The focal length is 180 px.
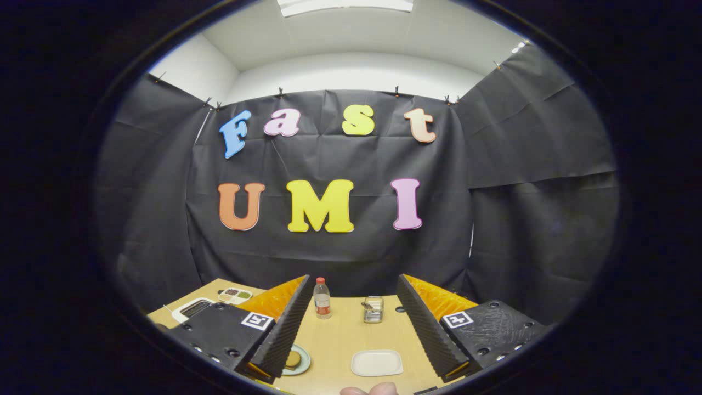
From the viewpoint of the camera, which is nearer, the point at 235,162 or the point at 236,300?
the point at 236,300

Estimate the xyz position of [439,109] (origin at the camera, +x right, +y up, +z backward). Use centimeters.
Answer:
(57.5, 72.6, -96.9)

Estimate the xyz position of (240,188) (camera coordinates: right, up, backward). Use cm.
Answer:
(-69.2, 8.7, -89.1)

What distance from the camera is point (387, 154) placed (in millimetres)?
966

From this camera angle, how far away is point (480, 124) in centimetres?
74.6

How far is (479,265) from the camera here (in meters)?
0.77

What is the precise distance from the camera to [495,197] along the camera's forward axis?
711 mm

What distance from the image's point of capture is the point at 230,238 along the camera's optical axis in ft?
2.75

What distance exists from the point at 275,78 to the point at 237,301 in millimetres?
1705

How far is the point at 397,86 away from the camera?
967mm

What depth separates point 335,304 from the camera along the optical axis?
68.6cm

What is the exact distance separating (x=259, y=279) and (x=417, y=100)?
1.67 meters

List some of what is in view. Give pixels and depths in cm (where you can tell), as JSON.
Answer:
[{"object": "greenish plate", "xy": [303, 364]}, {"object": "red cap", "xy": [320, 281], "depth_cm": 57.1}, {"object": "small metal wire rack", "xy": [373, 309]}, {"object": "white appliance", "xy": [192, 308]}, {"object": "wooden table", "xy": [340, 334]}, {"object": "white rectangular tray", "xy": [377, 362]}]

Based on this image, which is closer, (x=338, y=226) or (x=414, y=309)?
(x=414, y=309)

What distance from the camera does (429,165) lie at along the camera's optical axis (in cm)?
94.2

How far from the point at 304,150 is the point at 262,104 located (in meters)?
0.57

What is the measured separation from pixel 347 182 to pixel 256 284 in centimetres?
90.3

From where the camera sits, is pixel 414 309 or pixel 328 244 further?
pixel 328 244
